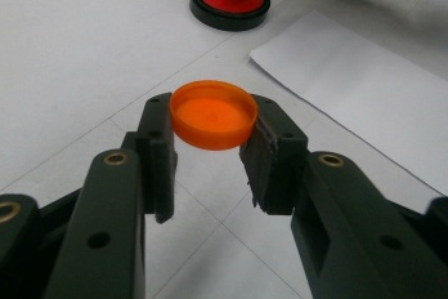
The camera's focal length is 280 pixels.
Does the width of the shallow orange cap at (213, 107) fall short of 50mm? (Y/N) Y.
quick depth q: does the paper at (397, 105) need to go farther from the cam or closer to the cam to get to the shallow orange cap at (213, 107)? closer
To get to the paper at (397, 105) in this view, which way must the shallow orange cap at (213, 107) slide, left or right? right
